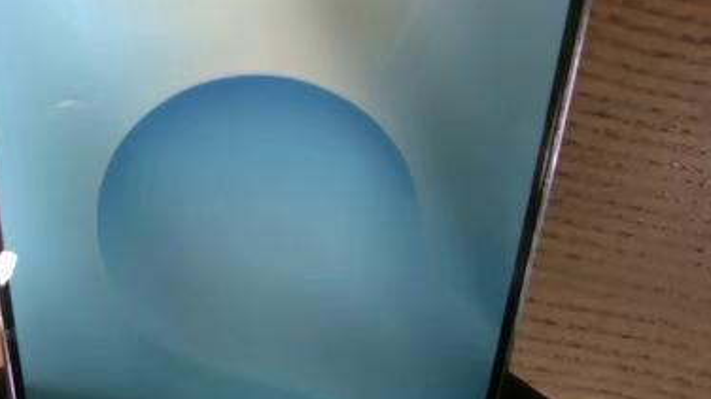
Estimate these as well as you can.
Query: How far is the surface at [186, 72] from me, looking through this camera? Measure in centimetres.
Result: 6.5 cm
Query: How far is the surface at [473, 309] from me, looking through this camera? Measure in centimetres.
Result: 8.3 cm
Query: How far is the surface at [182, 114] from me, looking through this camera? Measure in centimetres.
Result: 6.7 cm
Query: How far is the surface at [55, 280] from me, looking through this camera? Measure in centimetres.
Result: 7.3 cm
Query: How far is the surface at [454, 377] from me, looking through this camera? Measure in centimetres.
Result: 8.6 cm
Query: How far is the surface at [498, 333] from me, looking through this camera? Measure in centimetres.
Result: 8.5 cm
